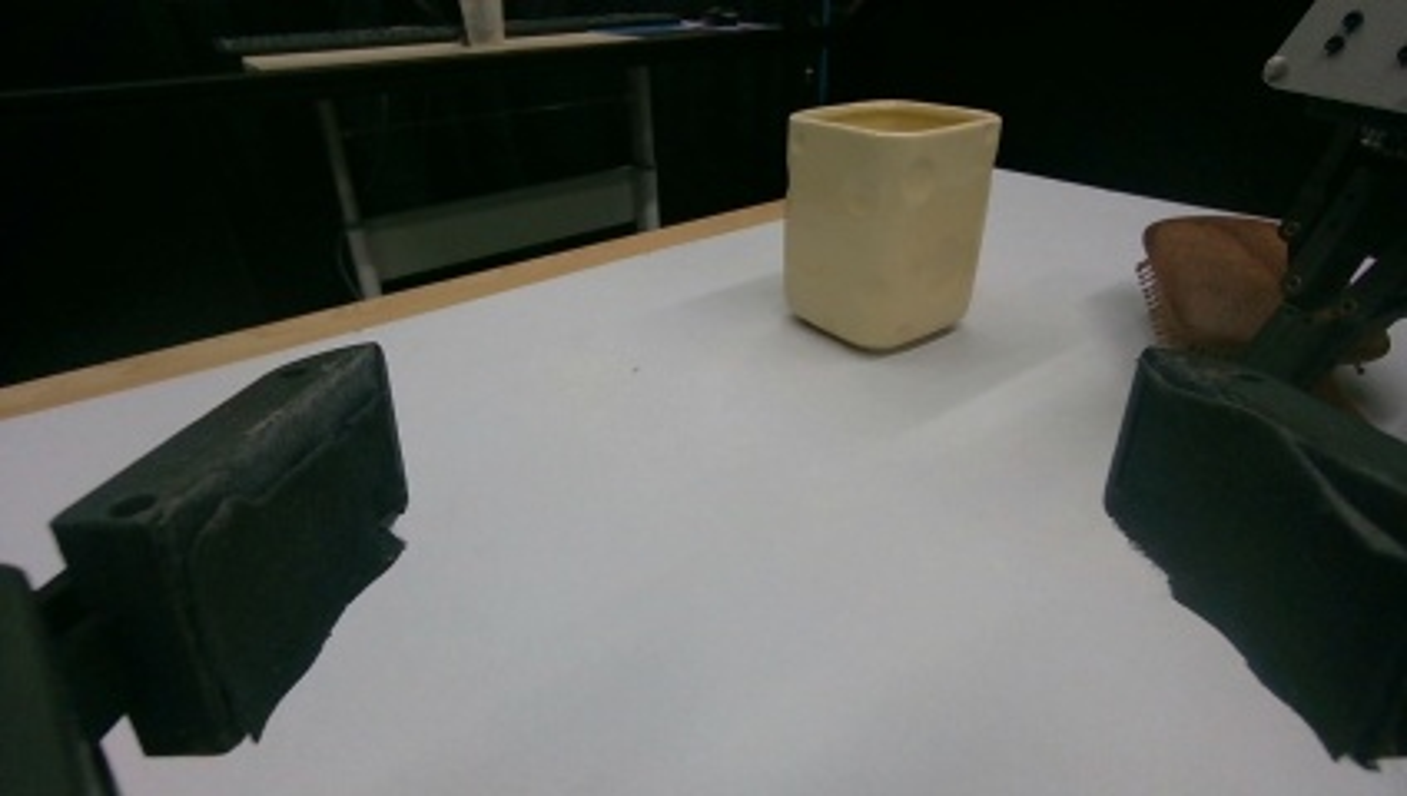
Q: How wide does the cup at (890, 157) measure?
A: 9.9 cm
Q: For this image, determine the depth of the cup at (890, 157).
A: 31.8 cm
